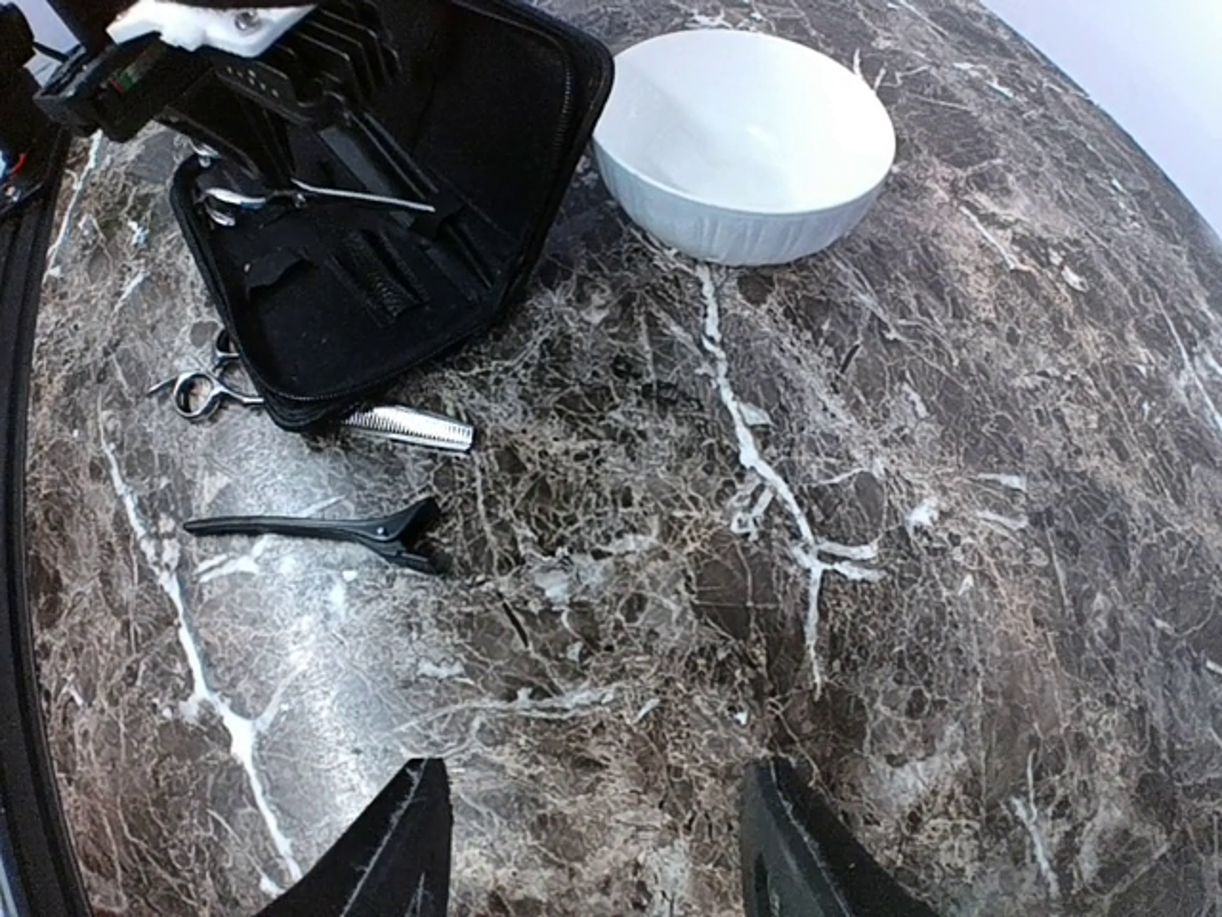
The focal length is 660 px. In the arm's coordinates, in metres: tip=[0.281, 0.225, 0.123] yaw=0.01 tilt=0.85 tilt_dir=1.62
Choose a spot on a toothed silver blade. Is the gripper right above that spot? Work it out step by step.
Toothed silver blade: at (392, 421)
Spot straight below the gripper: (611, 758)
Offset right in the image ≈ -0.084 m
Offset up in the image ≈ 0.121 m
Image right, in the arm's axes = (cos(yaw), sin(yaw)) = (cos(0.01), sin(0.01)) = (1.000, 0.010)
Image up, in the arm's axes = (-sin(yaw), cos(yaw)) = (-0.010, 1.000)
Move = offset right × image right + offset up × image up = -0.084 × (1.000, 0.010) + 0.121 × (-0.010, 1.000) = (-0.085, 0.120) m
Goal = tip + move = (0.281, 0.225) + (-0.085, 0.120) = (0.196, 0.345) m
Length of the move = √((-0.085)² + 0.120²) = 0.147 m
Lined up (within 0.02 m)? 0.147 ≥ 0.02, so no
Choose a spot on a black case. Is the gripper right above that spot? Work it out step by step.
Black case: at (337, 297)
Spot straight below the gripper: (611, 758)
Offset right in the image ≈ -0.116 m
Offset up in the image ≈ 0.179 m
Image right, in the arm's axes = (cos(yaw), sin(yaw)) = (cos(0.01), sin(0.01)) = (1.000, 0.010)
Image up, in the arm's axes = (-sin(yaw), cos(yaw)) = (-0.010, 1.000)
Move = offset right × image right + offset up × image up = -0.116 × (1.000, 0.010) + 0.179 × (-0.010, 1.000) = (-0.118, 0.178) m
Goal = tip + move = (0.281, 0.225) + (-0.118, 0.178) = (0.163, 0.403) m
Length of the move = √((-0.118)² + 0.178²) = 0.214 m
Lined up (within 0.02 m)? 0.214 ≥ 0.02, so no
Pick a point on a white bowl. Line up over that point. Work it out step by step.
White bowl: at (745, 148)
Spot straight below the gripper: (611, 758)
Offset right in the image ≈ 0.052 m
Offset up in the image ≈ 0.197 m
Image right, in the arm's axes = (cos(yaw), sin(yaw)) = (cos(0.01), sin(0.01)) = (1.000, 0.010)
Image up, in the arm's axes = (-sin(yaw), cos(yaw)) = (-0.010, 1.000)
Move = offset right × image right + offset up × image up = 0.052 × (1.000, 0.010) + 0.197 × (-0.010, 1.000) = (0.050, 0.198) m
Goal = tip + move = (0.281, 0.225) + (0.050, 0.198) = (0.331, 0.423) m
Length of the move = √(0.050² + 0.198²) = 0.204 m
Lined up already (within 0.02 m)? 0.204 ≥ 0.02, so no
